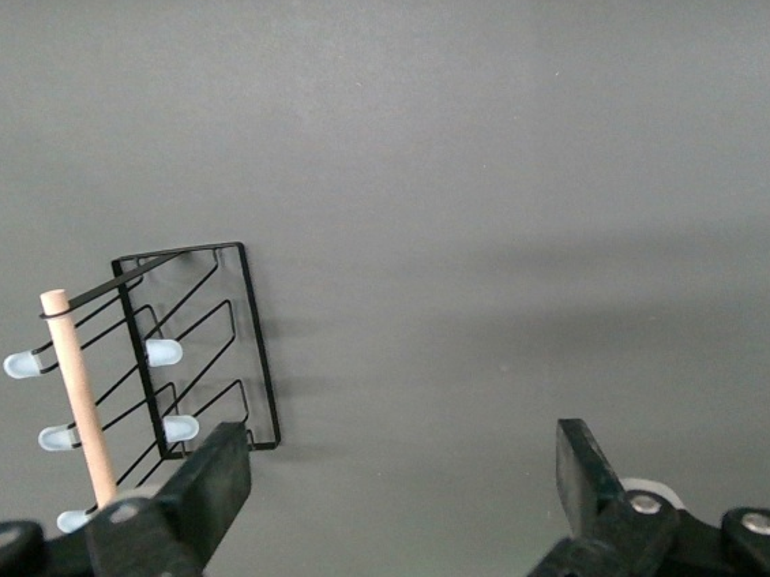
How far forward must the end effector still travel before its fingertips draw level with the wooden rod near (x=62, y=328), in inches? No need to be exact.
6 in
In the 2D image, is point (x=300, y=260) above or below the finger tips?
above
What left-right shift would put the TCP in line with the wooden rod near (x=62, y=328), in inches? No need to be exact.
9 in to the left
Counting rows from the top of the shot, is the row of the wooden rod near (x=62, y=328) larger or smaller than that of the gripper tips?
smaller
